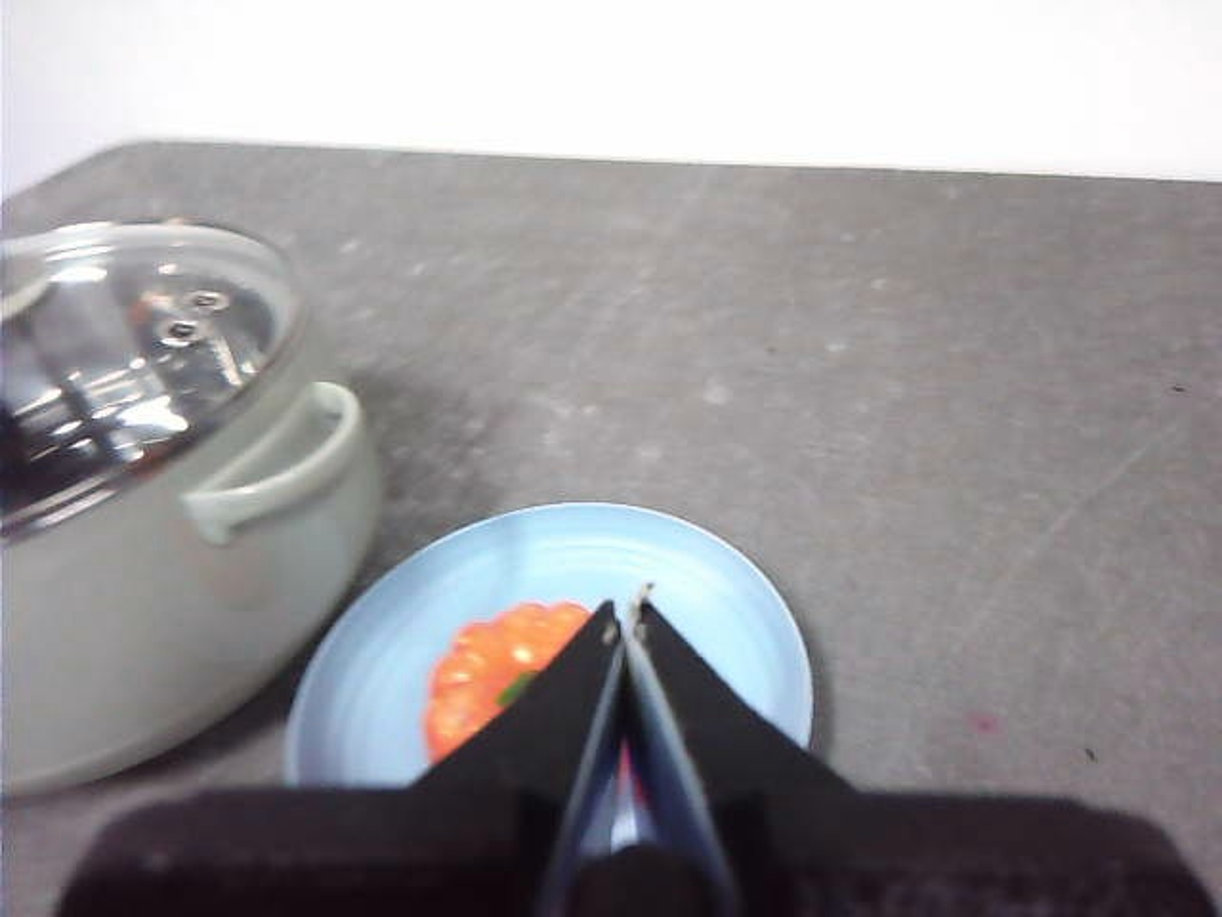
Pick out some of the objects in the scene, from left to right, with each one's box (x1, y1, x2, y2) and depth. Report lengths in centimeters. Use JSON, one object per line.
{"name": "pot with glass lid", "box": [0, 222, 380, 793], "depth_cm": 29.1}
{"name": "light blue plate", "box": [286, 502, 813, 785], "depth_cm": 35.6}
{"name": "orange pumpkin", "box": [426, 602, 590, 762], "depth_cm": 30.5}

